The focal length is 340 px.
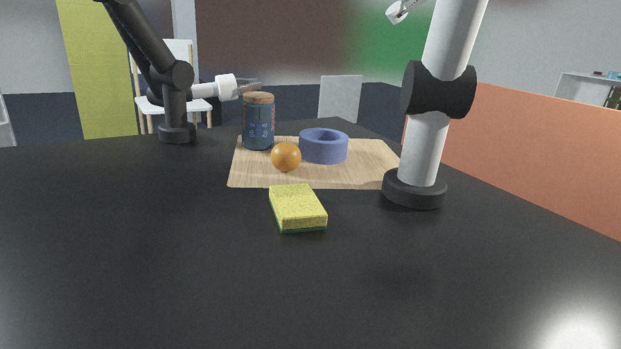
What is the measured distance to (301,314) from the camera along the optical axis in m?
0.36

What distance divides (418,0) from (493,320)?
2.760ft

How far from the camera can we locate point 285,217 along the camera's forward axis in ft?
1.58

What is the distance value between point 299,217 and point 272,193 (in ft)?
0.26

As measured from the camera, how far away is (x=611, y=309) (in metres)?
0.40

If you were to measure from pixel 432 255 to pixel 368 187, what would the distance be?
8.22 inches

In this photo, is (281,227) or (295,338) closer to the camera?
(295,338)

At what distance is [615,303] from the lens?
412mm

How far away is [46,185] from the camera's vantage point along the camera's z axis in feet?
1.85

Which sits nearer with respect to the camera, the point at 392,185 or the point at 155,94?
the point at 392,185

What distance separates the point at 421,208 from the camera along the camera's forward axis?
0.58 m

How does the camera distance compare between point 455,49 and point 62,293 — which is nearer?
point 62,293

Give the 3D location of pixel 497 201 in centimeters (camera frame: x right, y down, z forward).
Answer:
(34.9, 5.1, 63.7)

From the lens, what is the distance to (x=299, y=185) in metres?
0.58

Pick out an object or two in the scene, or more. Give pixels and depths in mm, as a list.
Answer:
- cylinder (396, 12): 958 mm
- sponge (296, 208): 506 mm
- jar (258, 120): 744 mm

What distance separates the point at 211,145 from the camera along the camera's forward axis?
0.79m

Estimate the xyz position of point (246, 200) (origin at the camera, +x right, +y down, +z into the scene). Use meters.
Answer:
(-0.107, 0.043, 0.570)

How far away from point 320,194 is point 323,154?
0.456 feet
